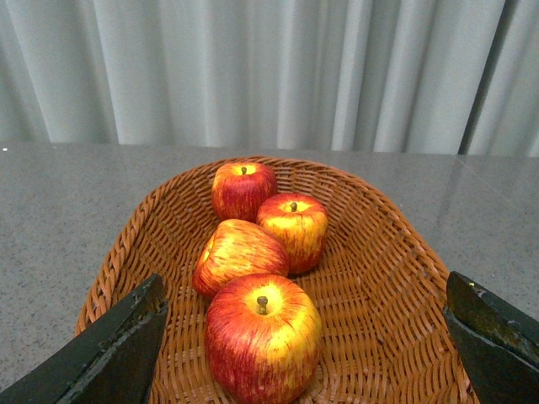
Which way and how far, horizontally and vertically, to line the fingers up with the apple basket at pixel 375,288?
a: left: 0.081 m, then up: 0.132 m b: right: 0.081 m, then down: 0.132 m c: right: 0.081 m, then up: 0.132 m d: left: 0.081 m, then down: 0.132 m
b
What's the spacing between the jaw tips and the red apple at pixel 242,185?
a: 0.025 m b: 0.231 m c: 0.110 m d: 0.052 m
b
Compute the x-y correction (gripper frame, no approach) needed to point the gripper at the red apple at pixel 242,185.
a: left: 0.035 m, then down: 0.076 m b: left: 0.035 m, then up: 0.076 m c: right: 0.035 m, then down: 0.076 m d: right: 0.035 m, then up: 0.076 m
a
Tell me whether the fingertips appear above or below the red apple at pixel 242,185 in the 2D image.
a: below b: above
a
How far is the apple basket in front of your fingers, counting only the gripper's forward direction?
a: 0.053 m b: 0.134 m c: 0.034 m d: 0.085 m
b
